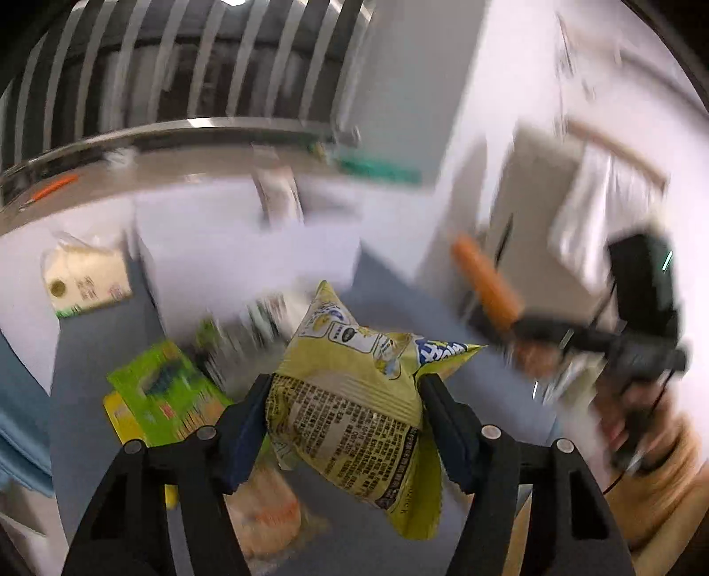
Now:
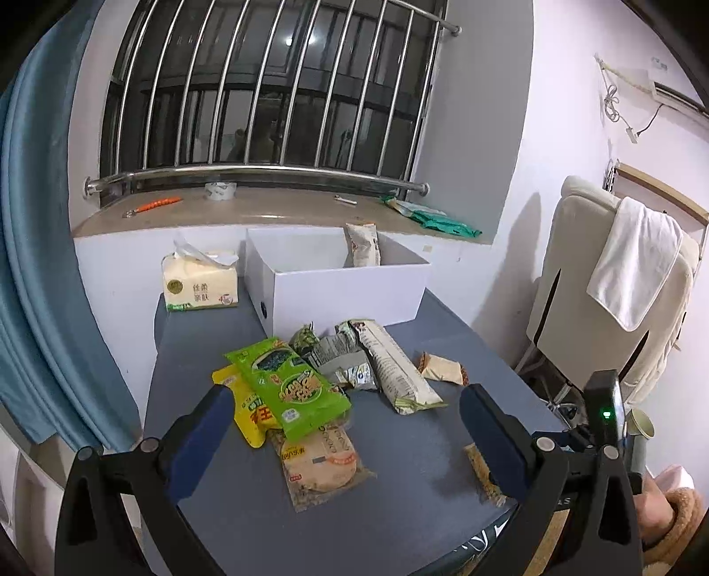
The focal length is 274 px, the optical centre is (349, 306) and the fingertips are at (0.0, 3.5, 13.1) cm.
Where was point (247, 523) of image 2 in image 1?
out of view
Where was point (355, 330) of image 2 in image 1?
[269, 314]
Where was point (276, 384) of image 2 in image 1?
[167, 416]
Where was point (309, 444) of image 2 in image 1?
[230, 498]
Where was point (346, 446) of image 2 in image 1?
[280, 493]
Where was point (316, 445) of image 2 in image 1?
[241, 499]
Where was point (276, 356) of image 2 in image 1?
[165, 372]
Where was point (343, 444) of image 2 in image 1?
[276, 490]
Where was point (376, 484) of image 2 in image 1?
[330, 540]
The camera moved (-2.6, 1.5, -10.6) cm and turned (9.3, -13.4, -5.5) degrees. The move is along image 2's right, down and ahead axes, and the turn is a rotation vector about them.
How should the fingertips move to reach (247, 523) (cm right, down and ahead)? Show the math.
Match in image 1: out of view, so can't triangulate
Depth by eye ≈ 17.3 cm
Right of the camera ≈ -9.0 cm
Down from the camera ≈ 19.3 cm
Offset = (right, down, depth) − fingertips = (-9.0, 19.3, 17.3) − (0.0, 3.5, 13.1) = (-9.0, 15.8, 4.2) cm
Would closing now pinch that exact spot? no
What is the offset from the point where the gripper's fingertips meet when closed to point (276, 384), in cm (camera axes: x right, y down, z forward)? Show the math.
Match in image 1: (167, 416)
Lens distortion: too large to triangulate
Depth by eye ≈ 27.5 cm
Right of the camera ≈ -7.7 cm
Down from the camera ≈ 8.2 cm
Offset = (right, down, depth) − fingertips = (-7.7, 8.2, 27.5) − (0.0, 3.5, 13.1) = (-7.7, 4.7, 14.4) cm
Would closing now pinch that exact spot? no
